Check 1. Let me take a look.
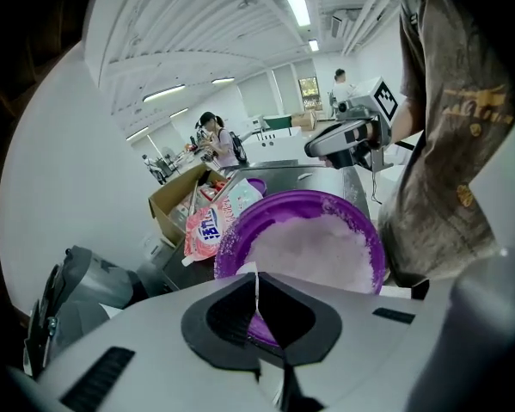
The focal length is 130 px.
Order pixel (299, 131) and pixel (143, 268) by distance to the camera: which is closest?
Pixel (143, 268)

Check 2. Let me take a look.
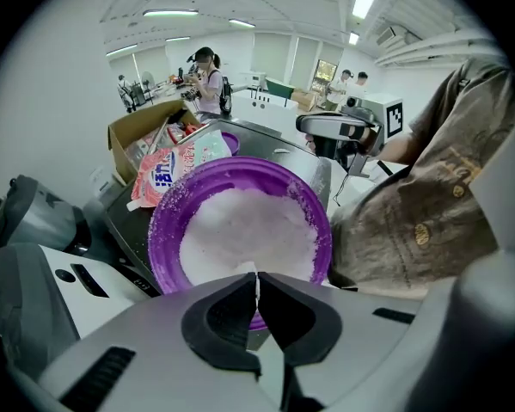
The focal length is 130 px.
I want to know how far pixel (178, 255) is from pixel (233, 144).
Approximately 39.1 centimetres

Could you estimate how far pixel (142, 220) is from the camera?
Approximately 24.8 centimetres

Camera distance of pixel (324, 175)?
Approximately 38.6 centimetres

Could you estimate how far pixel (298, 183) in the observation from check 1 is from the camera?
Approximately 43.6 centimetres

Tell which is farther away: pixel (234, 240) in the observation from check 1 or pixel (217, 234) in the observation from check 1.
Pixel (217, 234) in the observation from check 1

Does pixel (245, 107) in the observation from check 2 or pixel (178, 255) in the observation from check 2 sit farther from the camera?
Pixel (245, 107) in the observation from check 2

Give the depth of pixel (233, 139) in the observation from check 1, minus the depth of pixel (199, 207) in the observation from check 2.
157.8 centimetres

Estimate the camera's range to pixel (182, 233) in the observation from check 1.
Approximately 61.4 centimetres

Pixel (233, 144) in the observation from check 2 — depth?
Approximately 41.5 centimetres

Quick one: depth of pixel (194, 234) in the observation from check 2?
Approximately 15.6 centimetres

